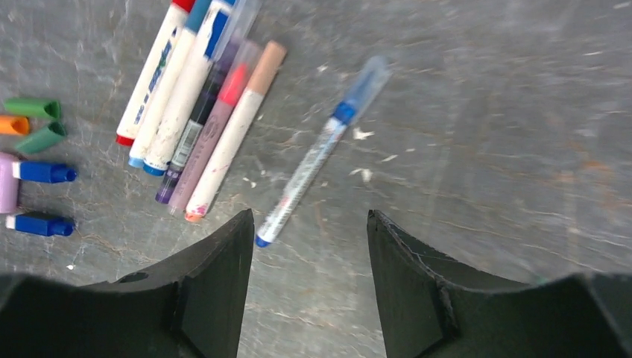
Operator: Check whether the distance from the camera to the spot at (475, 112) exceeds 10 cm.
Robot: yes
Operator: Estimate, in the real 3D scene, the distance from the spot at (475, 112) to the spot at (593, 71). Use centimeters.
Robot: approx. 6.6 cm
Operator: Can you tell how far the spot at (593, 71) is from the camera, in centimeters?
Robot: approx. 17.9 cm
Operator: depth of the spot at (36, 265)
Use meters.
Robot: approx. 0.235 m
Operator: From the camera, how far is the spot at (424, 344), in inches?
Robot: approx. 2.9 in
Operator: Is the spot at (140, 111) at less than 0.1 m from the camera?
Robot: no
